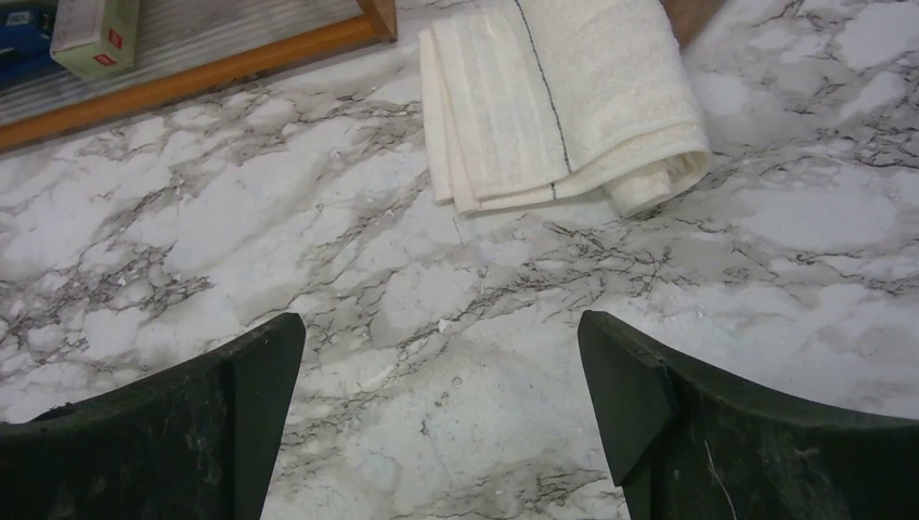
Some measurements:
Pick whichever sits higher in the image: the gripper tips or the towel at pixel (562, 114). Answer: In the image, the towel at pixel (562, 114) appears higher than the gripper tips.
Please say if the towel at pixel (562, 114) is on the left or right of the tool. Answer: Pretty sure it's right.
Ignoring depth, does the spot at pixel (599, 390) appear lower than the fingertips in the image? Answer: Yes.
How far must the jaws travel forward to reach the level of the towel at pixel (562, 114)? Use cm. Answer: 18.7 cm in the pointing direction.
